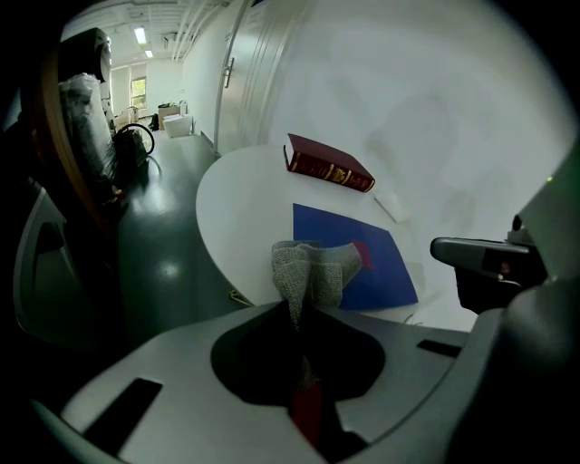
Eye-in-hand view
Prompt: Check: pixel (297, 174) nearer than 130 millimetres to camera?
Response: no

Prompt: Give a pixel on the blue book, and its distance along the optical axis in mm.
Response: (385, 277), 174 millimetres

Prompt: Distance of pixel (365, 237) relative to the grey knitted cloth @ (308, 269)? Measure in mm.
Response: 155 millimetres

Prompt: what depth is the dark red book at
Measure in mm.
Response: 270 millimetres

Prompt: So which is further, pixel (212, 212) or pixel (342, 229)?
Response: pixel (342, 229)

